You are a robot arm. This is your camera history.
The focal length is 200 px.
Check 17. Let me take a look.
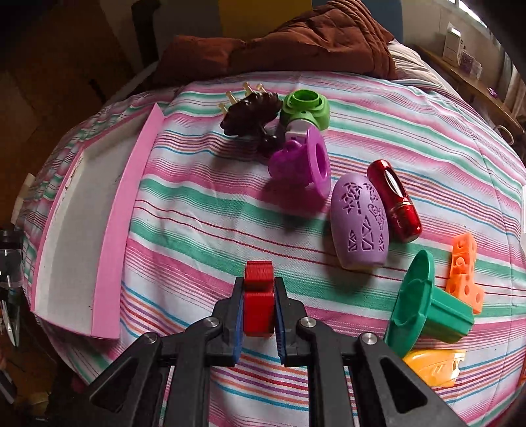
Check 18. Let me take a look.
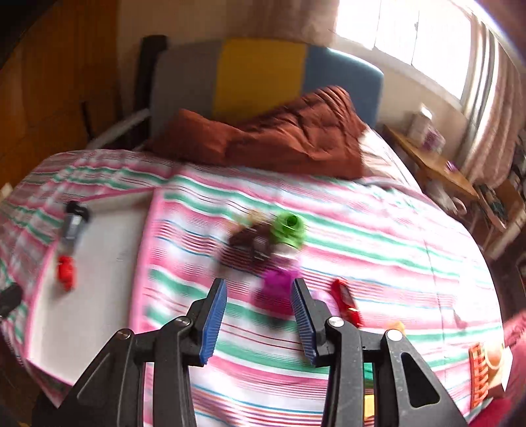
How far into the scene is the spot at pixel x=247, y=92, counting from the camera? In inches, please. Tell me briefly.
29.0 inches.
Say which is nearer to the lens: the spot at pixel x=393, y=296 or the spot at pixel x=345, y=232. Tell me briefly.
The spot at pixel x=393, y=296, I think.
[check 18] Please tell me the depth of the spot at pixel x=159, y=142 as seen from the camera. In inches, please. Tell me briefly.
The camera is 14.8 inches from the spot at pixel x=159, y=142.
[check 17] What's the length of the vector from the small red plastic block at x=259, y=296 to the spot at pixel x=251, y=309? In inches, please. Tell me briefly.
I get 0.3 inches.
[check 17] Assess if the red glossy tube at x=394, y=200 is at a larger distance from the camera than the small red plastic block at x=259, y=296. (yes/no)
Yes
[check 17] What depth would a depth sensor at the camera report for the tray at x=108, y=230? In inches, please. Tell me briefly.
That's 5.2 inches.
